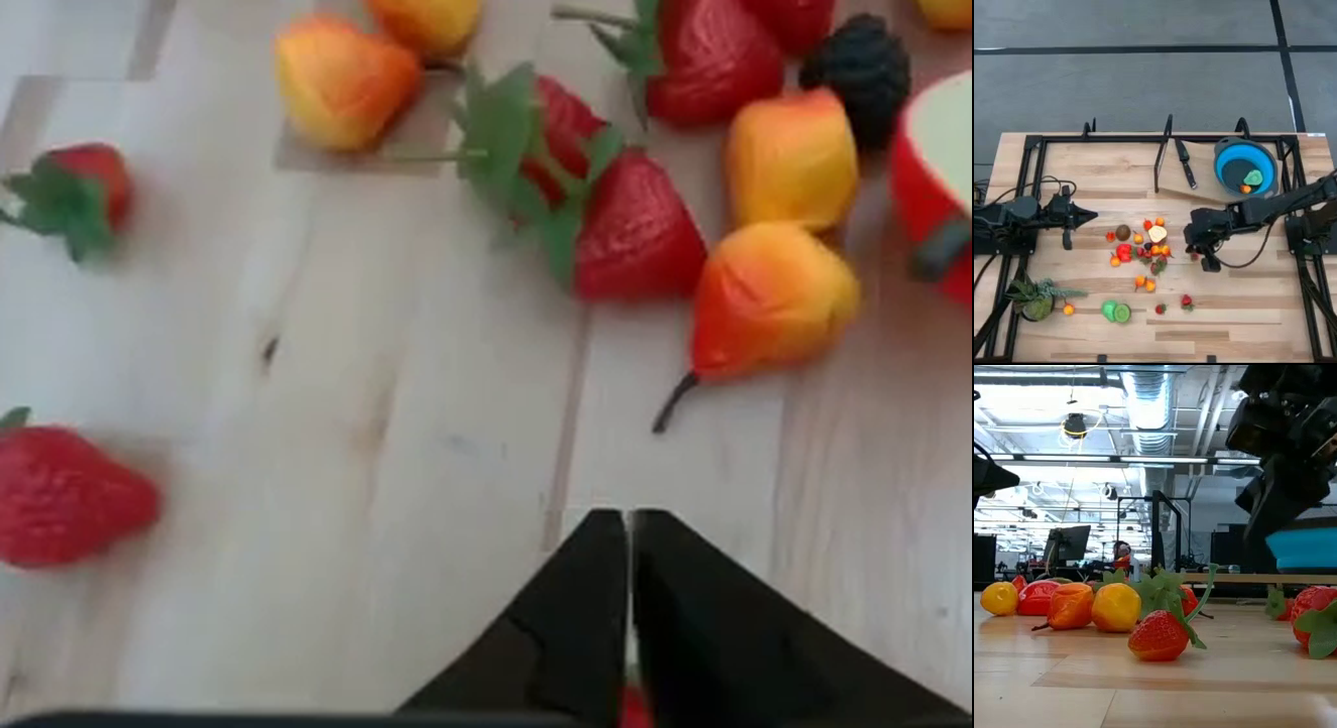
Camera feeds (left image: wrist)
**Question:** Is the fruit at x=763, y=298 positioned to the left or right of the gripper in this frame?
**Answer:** The answer is right.

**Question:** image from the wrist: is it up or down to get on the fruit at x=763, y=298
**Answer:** Head up to aim at the fruit at x=763, y=298.

